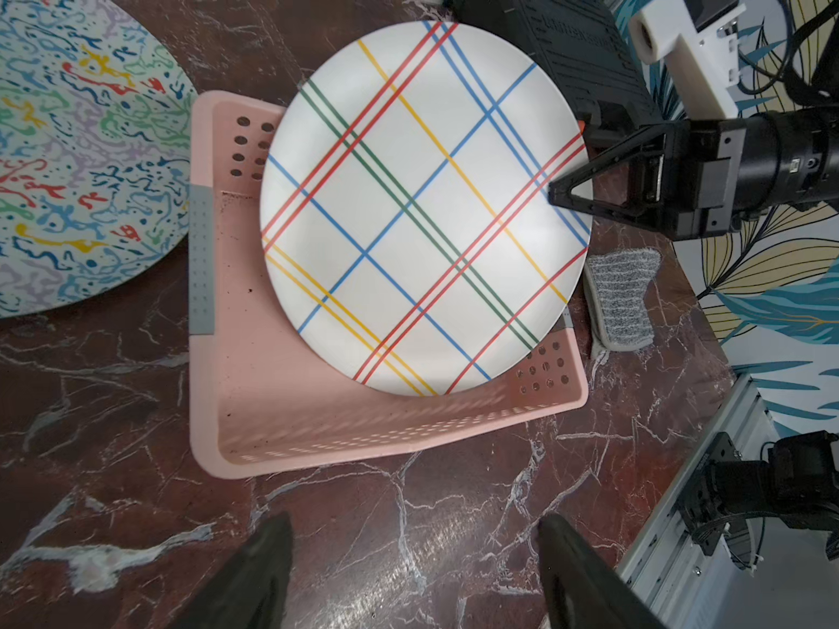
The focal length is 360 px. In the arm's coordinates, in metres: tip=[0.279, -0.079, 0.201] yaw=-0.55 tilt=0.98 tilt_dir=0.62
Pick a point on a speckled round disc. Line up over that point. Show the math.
Speckled round disc: at (6, 169)
Spot straight below the gripper: (272, 505)
Offset right in the image ≈ -0.183 m
Offset up in the image ≈ 0.175 m
Image right, in the arm's axes = (cos(yaw), sin(yaw)) = (cos(-0.55), sin(-0.55)) = (0.853, -0.523)
Image up, in the arm's axes = (-sin(yaw), cos(yaw)) = (0.523, 0.853)
Move = offset right × image right + offset up × image up = -0.183 × (0.853, -0.523) + 0.175 × (0.523, 0.853) = (-0.065, 0.245) m
New position = tip + move = (0.279, -0.079) + (-0.065, 0.245) = (0.214, 0.166) m
Distance to move = √((-0.065)² + 0.245²) = 0.253 m
Lined up before the move (within 0.02 m)? 0.253 ≥ 0.02, so no
